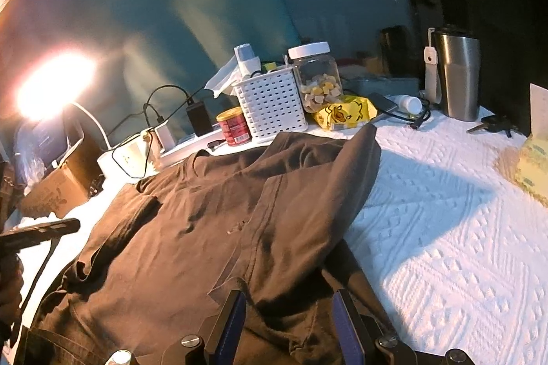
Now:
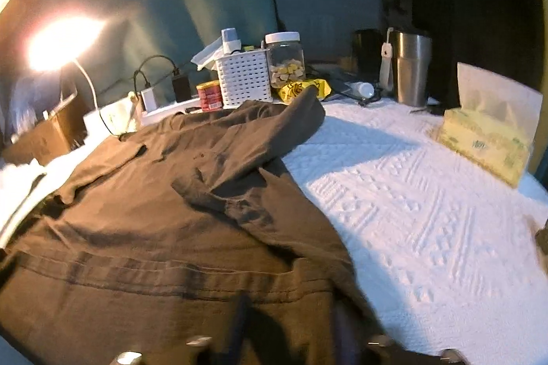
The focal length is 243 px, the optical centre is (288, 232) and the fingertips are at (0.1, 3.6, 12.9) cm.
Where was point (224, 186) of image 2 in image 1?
[280, 301]
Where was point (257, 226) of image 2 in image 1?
out of view
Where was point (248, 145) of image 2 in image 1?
[297, 218]
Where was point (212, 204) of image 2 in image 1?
[271, 338]
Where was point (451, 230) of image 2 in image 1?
[537, 331]
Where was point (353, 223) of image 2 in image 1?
[443, 346]
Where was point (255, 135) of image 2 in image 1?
[303, 199]
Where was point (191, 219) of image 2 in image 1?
[246, 353]
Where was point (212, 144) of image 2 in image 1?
[248, 209]
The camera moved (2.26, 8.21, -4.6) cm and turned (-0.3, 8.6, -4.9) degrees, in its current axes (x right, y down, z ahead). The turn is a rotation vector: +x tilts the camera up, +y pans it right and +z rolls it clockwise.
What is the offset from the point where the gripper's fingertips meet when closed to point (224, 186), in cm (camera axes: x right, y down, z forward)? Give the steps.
Match in image 1: (280, 301)
Lens distortion: small
With the camera's turn undone = (280, 301) rotated by (0.3, -8.6, 4.9) degrees = (237, 298)
Shift in y = 298 − 186 = 112 px
Pixels from centre = 298 − 232 = 66 px
Depth = (focal length × move down − pixels from centre × move ahead) / shift = (243 × 8.21 − 66 × (-4.6)) / 112 = (1995.03 − (-303.6)) / 112 = 2298.63 / 112 = 20.5 cm
Right of the camera ≈ -5.6 cm
Down from the camera ≈ -4.0 cm
Offset = (right, down, depth) − fingertips = (-5.6, -4.0, 20.5) − (0.1, 3.6, 12.9) = (-5.7, -7.6, 7.6) cm
Is that point where the fingertips would close? no
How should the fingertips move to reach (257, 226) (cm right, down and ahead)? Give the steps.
Match in image 1: out of view, so can't triangulate
Estimated depth ≈ 16.3 cm
Right of the camera = (x − centre x) × depth / focal length = (257 − 288) × 16.3 / 243 = -2.1 cm
Down from the camera = (y − centre y) × depth / focal length = (226 − 232) × 16.3 / 243 = -0.4 cm
Offset = (right, down, depth) − fingertips = (-2.1, -0.4, 16.3) − (0.1, 3.6, 12.9) = (-2.2, -4.0, 3.4) cm
Is that point where the fingertips would close? no
